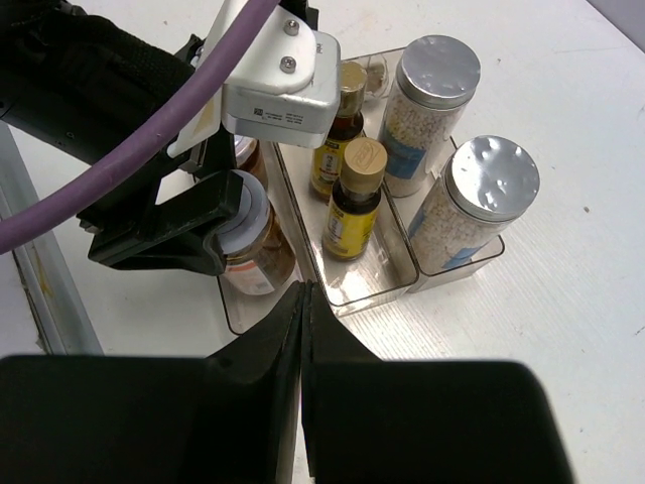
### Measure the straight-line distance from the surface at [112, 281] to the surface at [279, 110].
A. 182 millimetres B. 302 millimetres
B.

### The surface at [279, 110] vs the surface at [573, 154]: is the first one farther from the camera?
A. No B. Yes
A.

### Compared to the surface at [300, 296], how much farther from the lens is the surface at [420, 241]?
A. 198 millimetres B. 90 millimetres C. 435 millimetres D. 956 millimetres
A.

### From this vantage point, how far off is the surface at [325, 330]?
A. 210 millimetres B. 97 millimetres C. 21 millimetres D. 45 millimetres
B.

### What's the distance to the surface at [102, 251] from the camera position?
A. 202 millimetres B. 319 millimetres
A.

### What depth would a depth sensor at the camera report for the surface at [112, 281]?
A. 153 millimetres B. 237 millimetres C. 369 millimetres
C.

